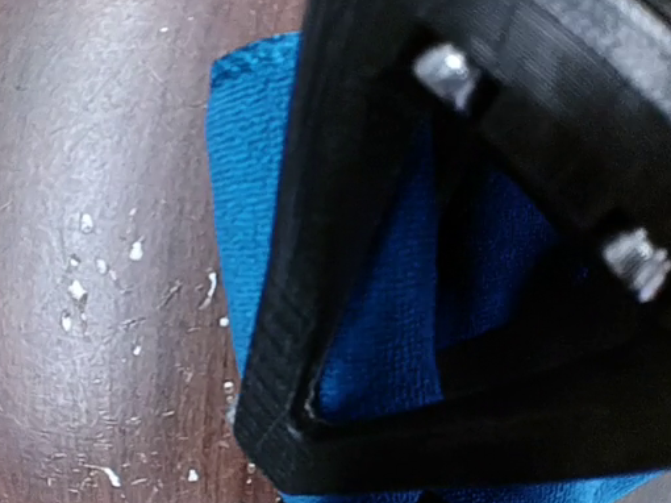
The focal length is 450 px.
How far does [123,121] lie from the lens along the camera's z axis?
0.290 feet

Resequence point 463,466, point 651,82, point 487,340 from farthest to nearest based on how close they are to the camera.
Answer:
point 487,340 → point 463,466 → point 651,82

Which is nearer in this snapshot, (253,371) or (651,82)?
(651,82)

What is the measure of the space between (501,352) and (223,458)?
0.069m

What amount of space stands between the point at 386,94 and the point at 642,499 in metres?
0.188

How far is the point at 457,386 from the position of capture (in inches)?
3.14

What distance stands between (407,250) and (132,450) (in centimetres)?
8.2

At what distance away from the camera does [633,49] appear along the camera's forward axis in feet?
0.075

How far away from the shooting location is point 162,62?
8.9 centimetres

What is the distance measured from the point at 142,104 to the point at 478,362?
0.088m

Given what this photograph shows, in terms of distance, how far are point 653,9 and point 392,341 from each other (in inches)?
2.05

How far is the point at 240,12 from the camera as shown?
92mm

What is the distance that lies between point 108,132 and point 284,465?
77mm

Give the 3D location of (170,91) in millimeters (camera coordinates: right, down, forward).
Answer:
(-37, -35, 90)

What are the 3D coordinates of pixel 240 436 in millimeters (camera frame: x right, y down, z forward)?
(-16, 31, 69)

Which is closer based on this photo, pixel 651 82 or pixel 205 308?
pixel 651 82

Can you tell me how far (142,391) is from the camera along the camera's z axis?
0.304 ft

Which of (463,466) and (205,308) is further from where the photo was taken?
(205,308)

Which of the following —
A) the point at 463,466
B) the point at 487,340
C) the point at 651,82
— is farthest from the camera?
the point at 487,340

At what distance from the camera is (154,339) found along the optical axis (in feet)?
0.304

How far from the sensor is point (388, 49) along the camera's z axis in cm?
3.5

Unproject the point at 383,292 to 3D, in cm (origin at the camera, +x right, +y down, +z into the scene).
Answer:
(0.7, 0.6, 6.1)

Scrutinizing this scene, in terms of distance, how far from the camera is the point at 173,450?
0.095m
